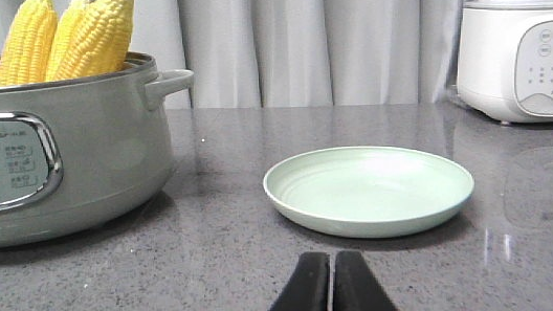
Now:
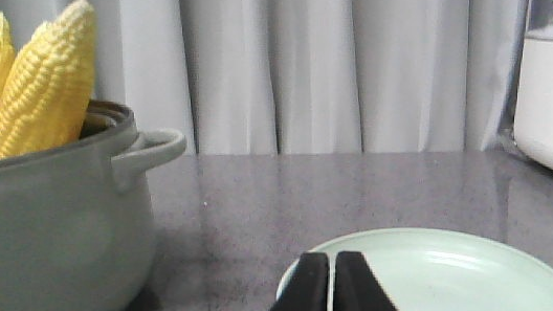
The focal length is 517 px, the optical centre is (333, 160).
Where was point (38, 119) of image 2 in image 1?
[97, 55]
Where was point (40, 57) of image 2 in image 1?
[99, 12]
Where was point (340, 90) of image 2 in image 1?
[314, 52]
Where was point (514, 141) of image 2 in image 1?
[457, 94]
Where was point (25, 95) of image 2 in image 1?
[89, 38]
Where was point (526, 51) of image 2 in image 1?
[464, 19]
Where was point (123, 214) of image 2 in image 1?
[153, 124]
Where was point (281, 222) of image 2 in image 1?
[265, 151]
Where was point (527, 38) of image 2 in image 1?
[464, 7]
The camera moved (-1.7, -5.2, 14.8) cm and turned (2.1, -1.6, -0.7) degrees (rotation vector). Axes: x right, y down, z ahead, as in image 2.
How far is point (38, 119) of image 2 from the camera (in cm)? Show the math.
In image 1: (97, 55)
Lens distortion: small
With the camera's turn undone = (97, 55) rotated by (-2.1, 1.6, 0.7) degrees = (117, 73)
Shift in x = 117 − 38 = 79 px
Pixels from centre = 117 − 333 = -216 px
Depth = (focal length × move right − pixels from centre × move ahead) / shift = (517 × (-1.7) − (-216) × 14.8) / 79 = (-878.9 − (-3196.8)) / 79 = 2317.9 / 79 = 29.3 cm
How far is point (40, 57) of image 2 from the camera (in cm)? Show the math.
In image 1: (99, 12)
Lens distortion: small
With the camera's turn undone = (99, 12) rotated by (-2.1, 1.6, 0.7) degrees = (120, 31)
Shift in x = 120 − 40 = 80 px
Pixels from centre = 120 − 333 = -213 px
Depth = (focal length × move right − pixels from centre × move ahead) / shift = (517 × (-1.7) − (-213) × 14.8) / 80 = (-878.9 − (-3152.4)) / 80 = 2273.5 / 80 = 28.4 cm
